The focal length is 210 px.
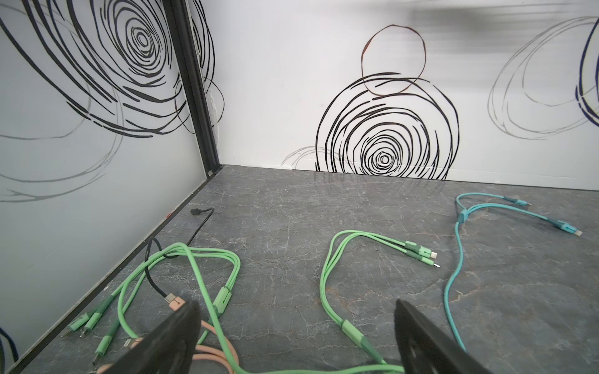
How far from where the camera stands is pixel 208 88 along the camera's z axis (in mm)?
502

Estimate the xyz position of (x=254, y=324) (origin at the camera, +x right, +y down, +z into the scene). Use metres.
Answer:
(-0.044, 0.128, 0.213)

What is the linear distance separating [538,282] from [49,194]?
0.591m

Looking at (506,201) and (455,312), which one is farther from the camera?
(506,201)

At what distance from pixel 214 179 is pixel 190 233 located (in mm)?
162

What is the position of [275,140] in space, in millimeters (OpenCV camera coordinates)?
(-55, -117, 526)

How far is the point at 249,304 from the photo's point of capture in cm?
23.0

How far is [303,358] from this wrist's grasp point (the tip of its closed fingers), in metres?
0.132

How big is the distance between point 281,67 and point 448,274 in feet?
1.501

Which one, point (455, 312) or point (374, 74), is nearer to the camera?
point (455, 312)

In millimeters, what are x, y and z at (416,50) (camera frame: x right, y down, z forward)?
(229, -252, 402)

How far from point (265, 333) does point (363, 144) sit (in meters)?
0.417

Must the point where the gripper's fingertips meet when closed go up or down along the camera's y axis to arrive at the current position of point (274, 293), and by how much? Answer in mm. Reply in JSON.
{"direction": "down", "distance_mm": 61}

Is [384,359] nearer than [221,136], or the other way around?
[384,359]

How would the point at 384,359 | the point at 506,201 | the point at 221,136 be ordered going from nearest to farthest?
1. the point at 384,359
2. the point at 506,201
3. the point at 221,136

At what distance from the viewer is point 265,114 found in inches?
19.87

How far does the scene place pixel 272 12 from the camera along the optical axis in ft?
1.352

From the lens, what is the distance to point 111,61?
1.009 ft

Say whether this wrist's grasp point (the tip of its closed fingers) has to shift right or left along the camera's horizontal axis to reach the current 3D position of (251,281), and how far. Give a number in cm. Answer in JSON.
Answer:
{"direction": "left", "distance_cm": 5.4}

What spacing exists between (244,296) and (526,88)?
59.9cm

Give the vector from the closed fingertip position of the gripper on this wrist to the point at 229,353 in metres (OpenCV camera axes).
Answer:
(-0.060, 0.087, 0.093)

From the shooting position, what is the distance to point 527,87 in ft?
1.301

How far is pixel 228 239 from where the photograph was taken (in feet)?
1.017

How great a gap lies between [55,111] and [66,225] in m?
0.131

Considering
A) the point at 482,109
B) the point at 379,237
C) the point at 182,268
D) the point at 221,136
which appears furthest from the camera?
the point at 221,136

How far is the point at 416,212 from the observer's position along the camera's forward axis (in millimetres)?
359

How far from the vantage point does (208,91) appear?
505 mm
